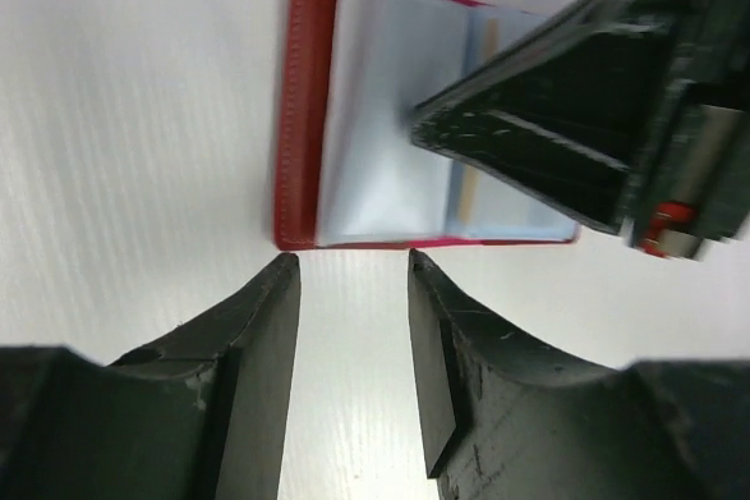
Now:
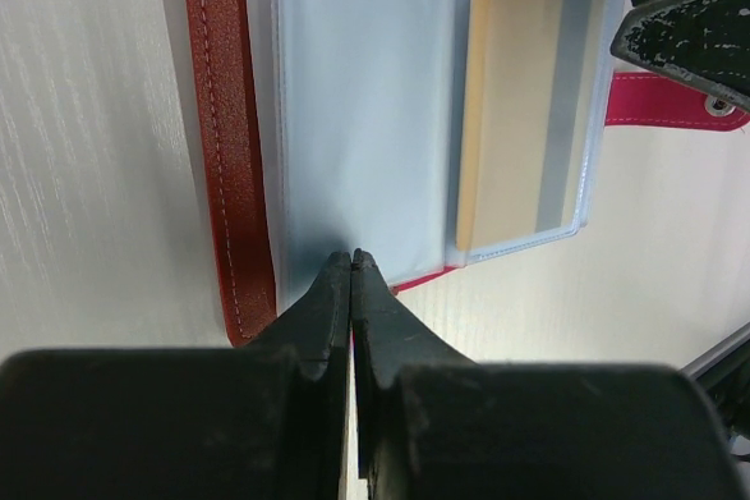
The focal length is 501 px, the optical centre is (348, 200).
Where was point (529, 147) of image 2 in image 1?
hidden
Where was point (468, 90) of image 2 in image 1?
hidden
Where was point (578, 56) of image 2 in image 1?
hidden
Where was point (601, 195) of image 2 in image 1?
hidden
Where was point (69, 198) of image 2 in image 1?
[203, 179]
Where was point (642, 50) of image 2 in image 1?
moved
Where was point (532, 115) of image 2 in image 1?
hidden
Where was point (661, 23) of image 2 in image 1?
moved
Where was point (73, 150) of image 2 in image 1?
[207, 149]
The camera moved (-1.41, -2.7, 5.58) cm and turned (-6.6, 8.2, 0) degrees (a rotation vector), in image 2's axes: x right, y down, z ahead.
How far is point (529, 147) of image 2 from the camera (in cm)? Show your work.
Match in image 1: hidden, so can't triangulate
Depth: about 16.8 cm
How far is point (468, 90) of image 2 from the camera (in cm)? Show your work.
Match in image 1: hidden, so can't triangulate
Depth: about 14.9 cm
